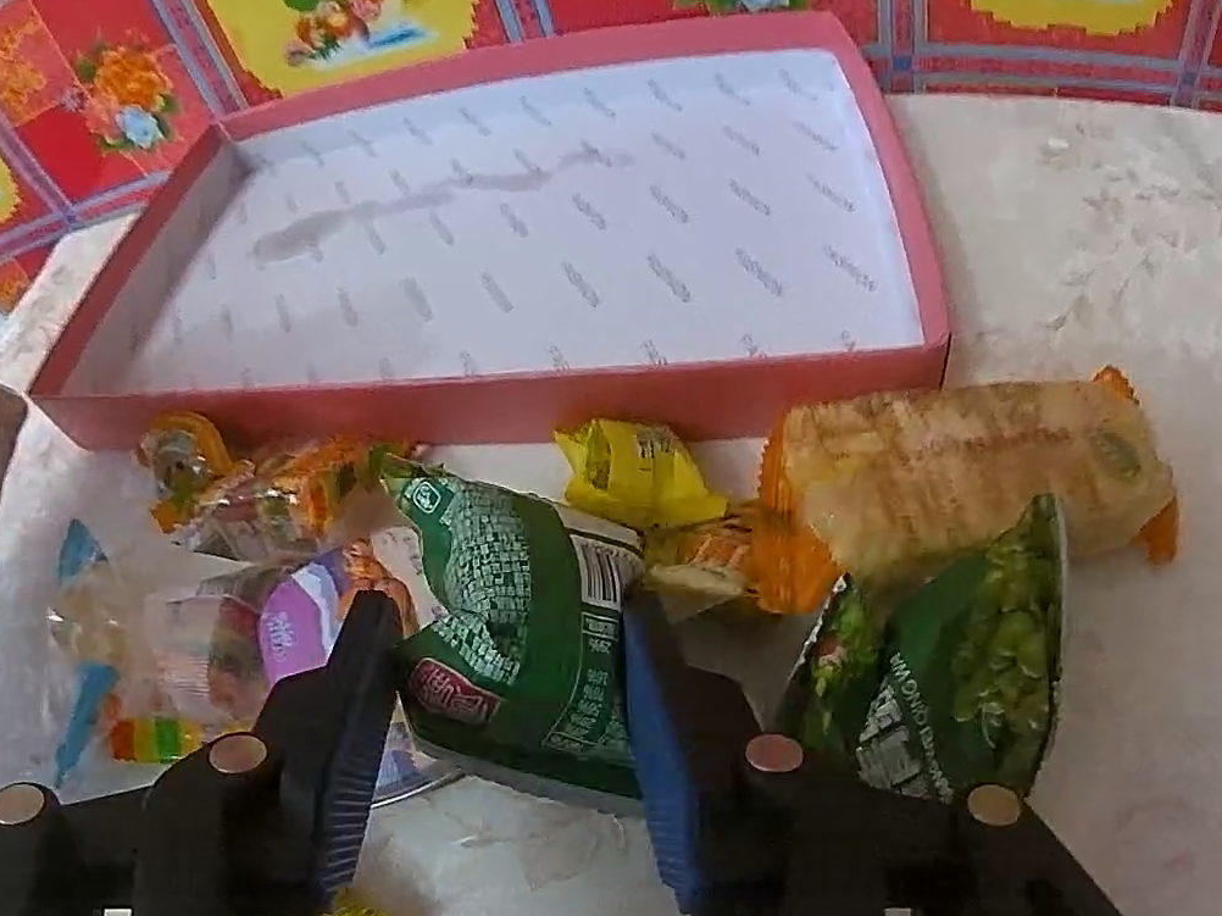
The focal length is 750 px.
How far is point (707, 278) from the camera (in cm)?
20.8
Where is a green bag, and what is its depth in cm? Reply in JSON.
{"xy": [512, 654], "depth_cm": 10.3}
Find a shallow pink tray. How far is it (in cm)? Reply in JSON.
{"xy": [682, 225], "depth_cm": 22.5}
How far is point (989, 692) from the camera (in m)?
0.10
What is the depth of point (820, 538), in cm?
12.6
